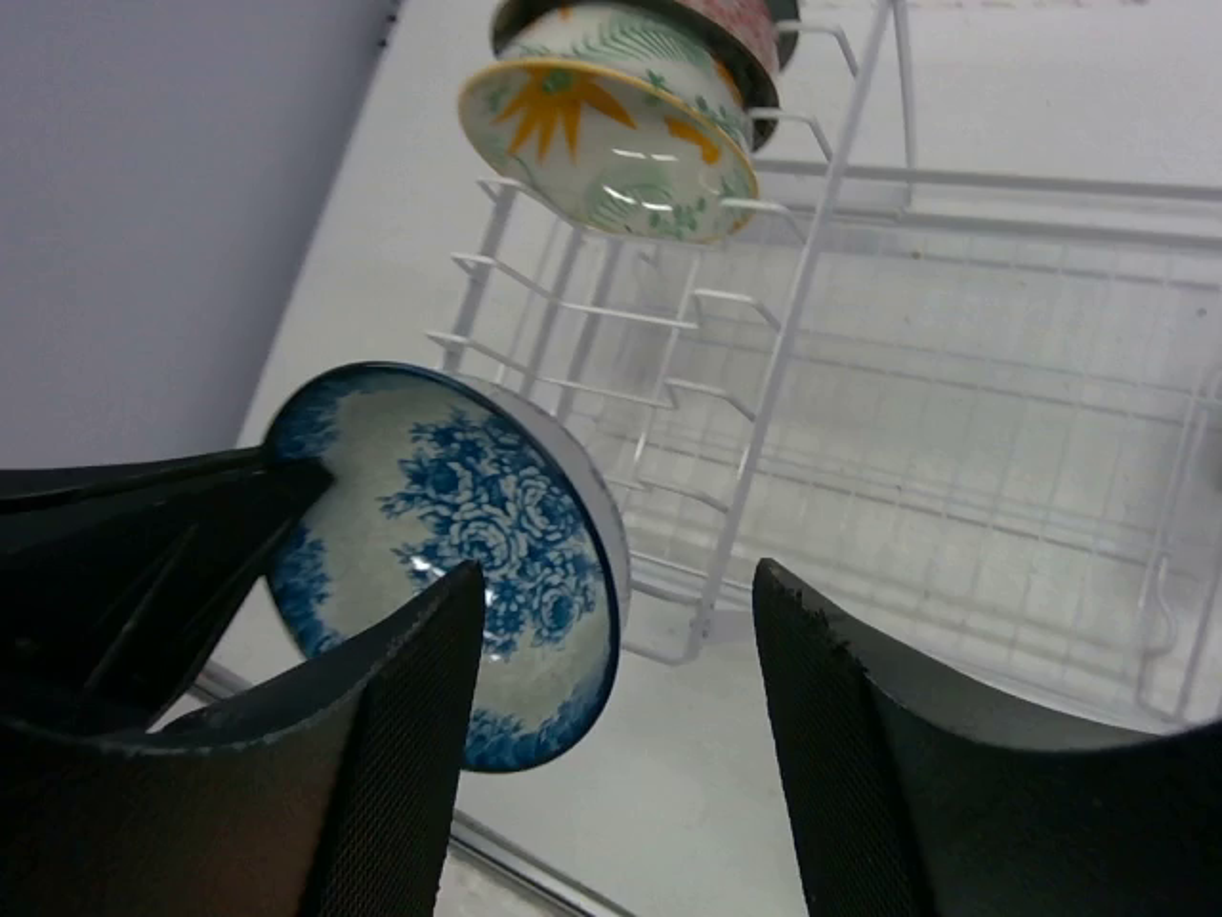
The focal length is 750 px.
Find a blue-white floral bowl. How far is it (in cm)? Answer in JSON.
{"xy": [447, 476], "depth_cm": 22.9}
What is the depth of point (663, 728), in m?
0.520
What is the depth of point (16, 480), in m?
0.178
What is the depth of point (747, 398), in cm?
54.5
